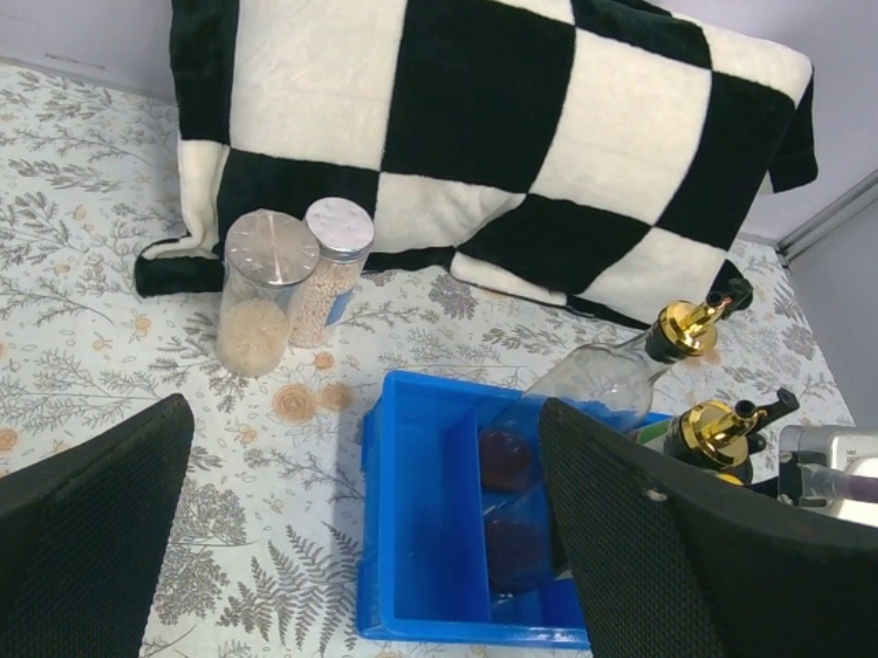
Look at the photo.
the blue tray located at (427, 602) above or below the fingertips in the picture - below
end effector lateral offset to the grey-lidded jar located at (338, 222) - left: 3 centimeters
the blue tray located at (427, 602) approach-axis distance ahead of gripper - 6 centimeters
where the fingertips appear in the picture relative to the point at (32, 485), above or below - above
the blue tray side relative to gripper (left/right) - right
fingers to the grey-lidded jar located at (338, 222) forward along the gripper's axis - 29 centimeters
